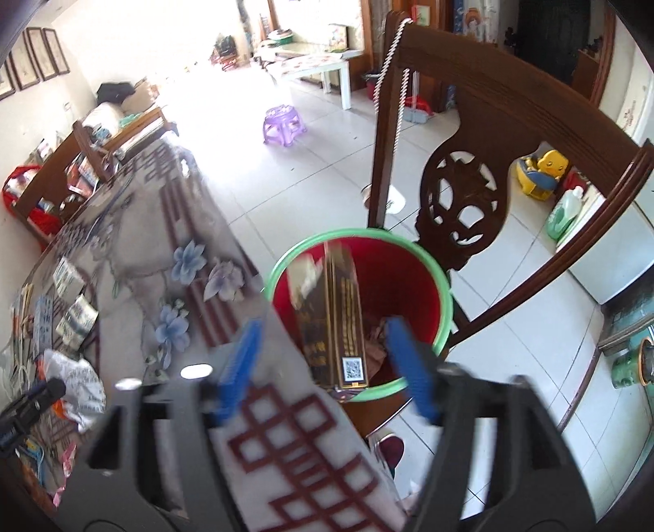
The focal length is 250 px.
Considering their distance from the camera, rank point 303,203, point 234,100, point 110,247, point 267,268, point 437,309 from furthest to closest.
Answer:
point 234,100, point 303,203, point 267,268, point 110,247, point 437,309

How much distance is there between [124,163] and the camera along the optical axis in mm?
1416

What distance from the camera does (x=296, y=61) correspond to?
167.7cm

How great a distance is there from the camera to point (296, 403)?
0.190m

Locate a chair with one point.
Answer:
(482,135)

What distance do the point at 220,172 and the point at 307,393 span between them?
1.719 metres

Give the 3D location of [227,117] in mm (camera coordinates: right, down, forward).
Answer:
(-989, -1403, 2116)

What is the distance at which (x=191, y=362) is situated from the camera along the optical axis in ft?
0.715

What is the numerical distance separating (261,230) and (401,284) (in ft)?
3.208

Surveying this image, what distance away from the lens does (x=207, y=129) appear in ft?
6.711

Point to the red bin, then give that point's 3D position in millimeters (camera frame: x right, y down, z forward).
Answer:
[443, 323], at (146, 83, 278)

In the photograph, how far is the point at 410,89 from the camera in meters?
1.677

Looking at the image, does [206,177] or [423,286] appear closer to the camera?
[423,286]

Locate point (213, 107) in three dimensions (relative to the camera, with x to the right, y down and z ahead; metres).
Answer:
(-1.311, -1.746, 2.368)

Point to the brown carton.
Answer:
[331, 315]

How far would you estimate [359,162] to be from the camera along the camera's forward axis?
4.783 feet

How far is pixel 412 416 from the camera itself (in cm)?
73.9

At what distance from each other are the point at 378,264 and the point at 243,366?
348 mm

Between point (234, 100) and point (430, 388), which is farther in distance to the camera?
point (234, 100)

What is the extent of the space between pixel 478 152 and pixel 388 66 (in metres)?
0.190
